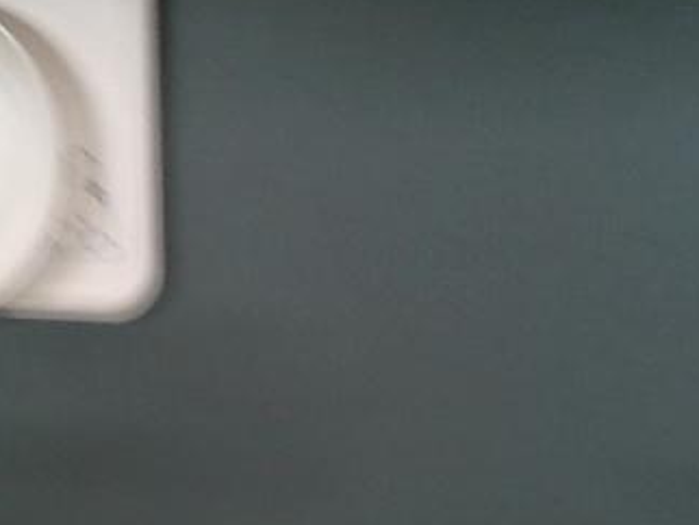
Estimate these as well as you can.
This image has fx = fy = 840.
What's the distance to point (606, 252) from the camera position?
48.1 cm
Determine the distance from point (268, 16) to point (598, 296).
23.9 cm
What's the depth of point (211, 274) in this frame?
50.0 cm
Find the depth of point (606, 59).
46.9 cm
